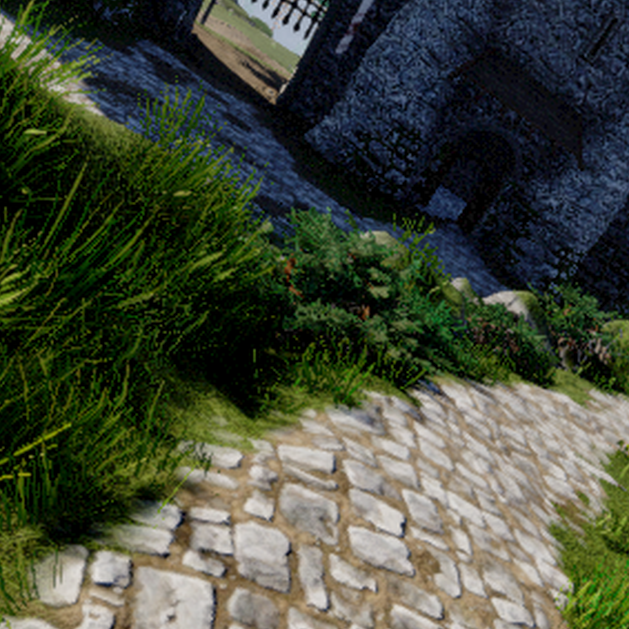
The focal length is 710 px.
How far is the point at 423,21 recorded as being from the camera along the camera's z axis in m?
25.7

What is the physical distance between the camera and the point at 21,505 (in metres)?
3.09

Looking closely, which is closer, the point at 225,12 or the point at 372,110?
the point at 372,110

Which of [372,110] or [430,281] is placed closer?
[430,281]

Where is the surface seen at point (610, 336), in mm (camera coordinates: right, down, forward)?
(6680, 503, 15161)

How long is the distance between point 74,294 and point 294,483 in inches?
64.9

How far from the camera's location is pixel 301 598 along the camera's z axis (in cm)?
339

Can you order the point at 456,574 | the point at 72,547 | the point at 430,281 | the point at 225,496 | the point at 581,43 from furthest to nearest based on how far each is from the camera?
the point at 581,43, the point at 430,281, the point at 456,574, the point at 225,496, the point at 72,547

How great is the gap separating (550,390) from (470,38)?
18637 millimetres

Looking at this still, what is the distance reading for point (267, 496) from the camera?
393cm

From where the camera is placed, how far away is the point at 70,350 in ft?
13.6

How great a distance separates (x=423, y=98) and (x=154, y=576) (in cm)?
2536

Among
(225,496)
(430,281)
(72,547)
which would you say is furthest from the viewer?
(430,281)

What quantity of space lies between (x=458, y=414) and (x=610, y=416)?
206 inches

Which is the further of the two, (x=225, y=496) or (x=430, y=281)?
(x=430, y=281)

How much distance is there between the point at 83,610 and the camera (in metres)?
2.85

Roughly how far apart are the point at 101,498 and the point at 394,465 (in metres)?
2.23

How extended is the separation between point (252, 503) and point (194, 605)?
80 cm

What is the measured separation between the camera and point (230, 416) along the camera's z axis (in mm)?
4865

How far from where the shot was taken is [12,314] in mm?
4200

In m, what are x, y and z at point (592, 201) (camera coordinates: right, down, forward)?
(11.23, -4.55, 27.55)

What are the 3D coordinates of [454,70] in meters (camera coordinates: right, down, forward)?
(5.27, -8.88, 26.31)

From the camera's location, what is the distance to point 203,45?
1341 inches
